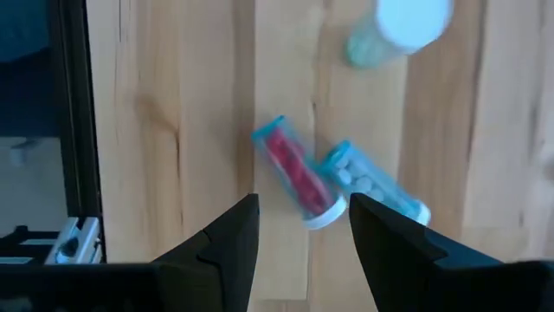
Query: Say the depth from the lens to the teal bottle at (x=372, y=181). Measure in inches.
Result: 6.6 in
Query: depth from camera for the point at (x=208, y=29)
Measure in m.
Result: 0.161 m
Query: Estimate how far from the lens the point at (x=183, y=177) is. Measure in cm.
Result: 17.5 cm
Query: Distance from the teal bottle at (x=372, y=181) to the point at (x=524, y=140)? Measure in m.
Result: 0.097 m
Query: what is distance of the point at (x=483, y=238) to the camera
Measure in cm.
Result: 18.0 cm
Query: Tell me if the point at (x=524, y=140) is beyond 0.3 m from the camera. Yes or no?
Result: no
